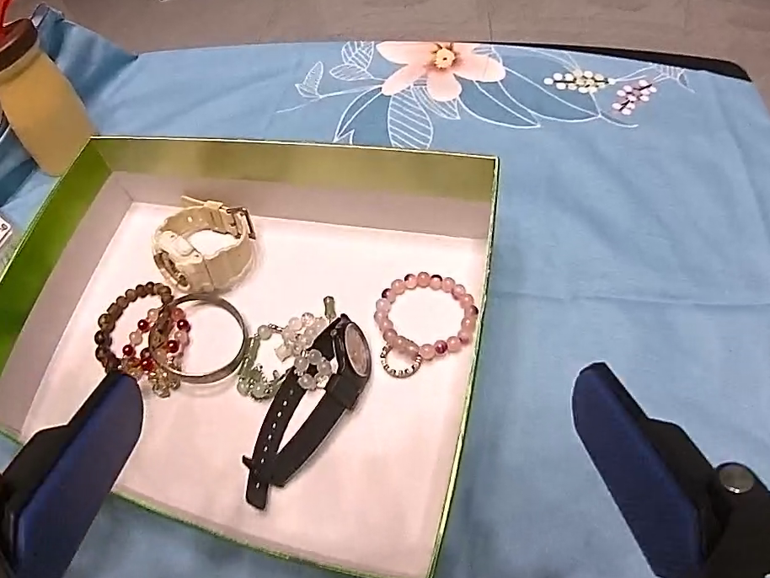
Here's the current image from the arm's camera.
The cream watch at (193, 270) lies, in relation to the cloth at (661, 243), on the left side of it in the image.
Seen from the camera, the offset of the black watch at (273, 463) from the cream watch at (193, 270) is 0.057m right, 0.091m down and 0.064m back.
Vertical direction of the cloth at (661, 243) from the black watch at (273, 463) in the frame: up
